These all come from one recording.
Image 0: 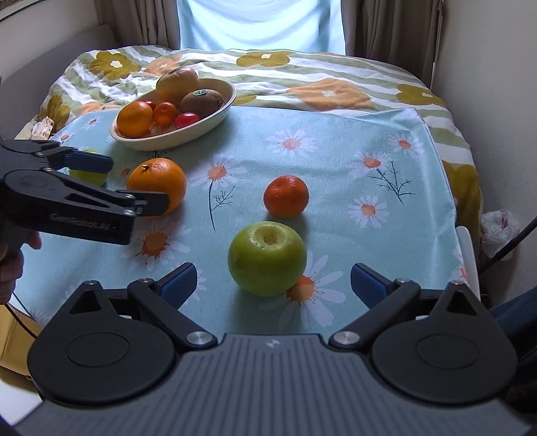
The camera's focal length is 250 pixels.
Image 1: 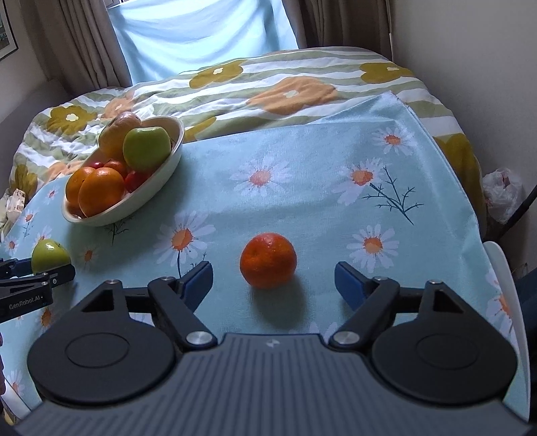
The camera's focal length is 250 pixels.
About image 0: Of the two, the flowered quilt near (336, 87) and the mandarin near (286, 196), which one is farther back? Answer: the flowered quilt
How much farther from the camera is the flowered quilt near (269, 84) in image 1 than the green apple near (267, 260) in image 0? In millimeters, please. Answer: 682 millimetres
